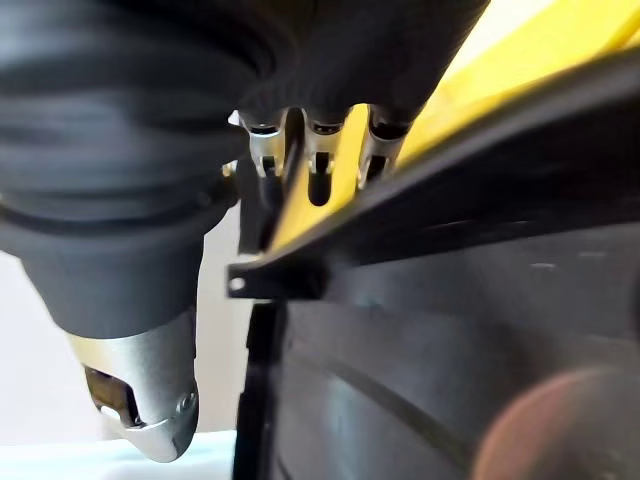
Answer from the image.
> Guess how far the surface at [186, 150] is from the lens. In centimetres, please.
5.1 centimetres.
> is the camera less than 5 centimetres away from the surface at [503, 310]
Nope.
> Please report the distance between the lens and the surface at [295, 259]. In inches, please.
6.9 inches.
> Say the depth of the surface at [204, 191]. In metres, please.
0.061 metres.
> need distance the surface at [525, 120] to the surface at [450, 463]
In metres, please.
0.118 metres.
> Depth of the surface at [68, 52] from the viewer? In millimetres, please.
37 millimetres.
